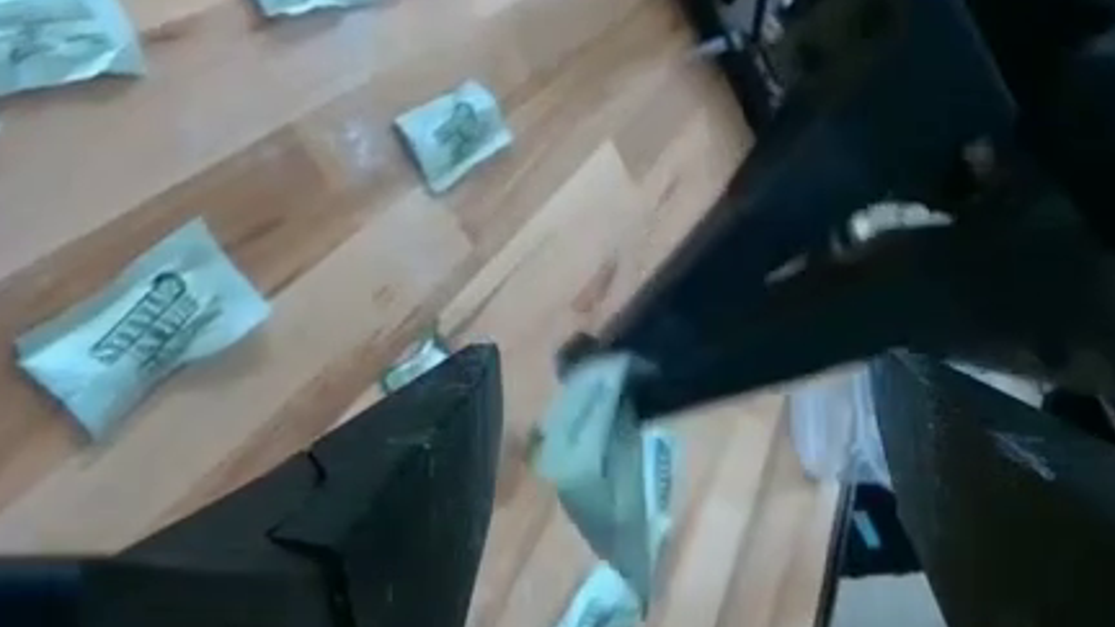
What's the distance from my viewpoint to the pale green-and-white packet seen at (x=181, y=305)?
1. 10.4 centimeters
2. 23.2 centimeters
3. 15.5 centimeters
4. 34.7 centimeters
2.

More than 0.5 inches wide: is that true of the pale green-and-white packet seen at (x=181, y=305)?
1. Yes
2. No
1.

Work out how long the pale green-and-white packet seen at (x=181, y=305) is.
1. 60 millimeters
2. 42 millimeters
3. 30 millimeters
1.

